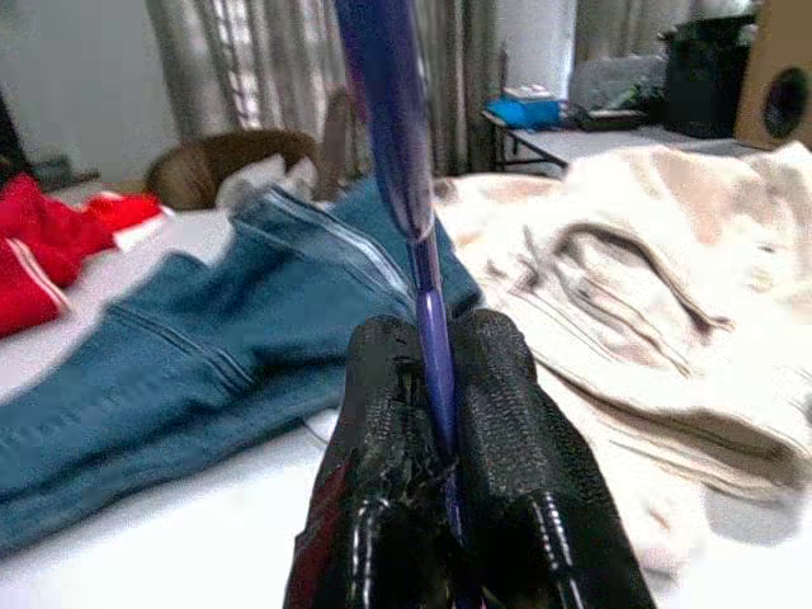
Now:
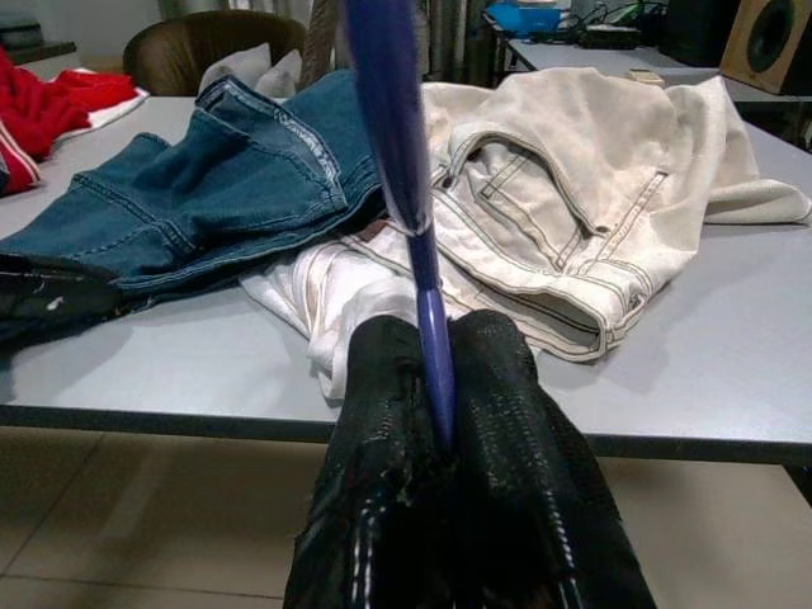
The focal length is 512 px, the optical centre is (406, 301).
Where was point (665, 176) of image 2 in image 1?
[771, 253]
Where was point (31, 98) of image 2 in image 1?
[60, 225]
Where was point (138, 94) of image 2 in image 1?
[164, 213]
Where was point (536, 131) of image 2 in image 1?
[624, 217]
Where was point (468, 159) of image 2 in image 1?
[554, 253]
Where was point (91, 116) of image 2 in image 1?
[119, 238]
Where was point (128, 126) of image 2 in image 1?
[156, 244]
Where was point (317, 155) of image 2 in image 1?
[377, 263]
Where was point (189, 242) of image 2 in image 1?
[245, 375]
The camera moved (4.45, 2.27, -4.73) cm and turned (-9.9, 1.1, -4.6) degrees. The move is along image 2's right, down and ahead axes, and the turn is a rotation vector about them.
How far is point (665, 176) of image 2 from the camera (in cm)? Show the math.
Match in image 1: (771, 253)
Lens distortion: small
With the camera's turn undone = (771, 253) rotated by (9.9, -1.1, 4.6) degrees = (772, 193)
Disparity in x = 772 - 665 = 107 px
Pixels from centre = 772 - 406 = 366 px
Depth = (focal length * move right - pixels from centre * move ahead) / disparity = (512 * 4.45 - 366 * (-4.73)) / 107 = (2278.4 - (-1731.18)) / 107 = 4009.58 / 107 = 37.5 cm
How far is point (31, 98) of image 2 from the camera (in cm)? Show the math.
Match in image 1: (60, 225)
Lens distortion: small
With the camera's turn undone = (60, 225) rotated by (9.9, -1.1, 4.6) degrees = (40, 99)
Disparity in x = 40 - 31 = 9 px, too small to triangulate
Estimated depth: about 57.7 cm
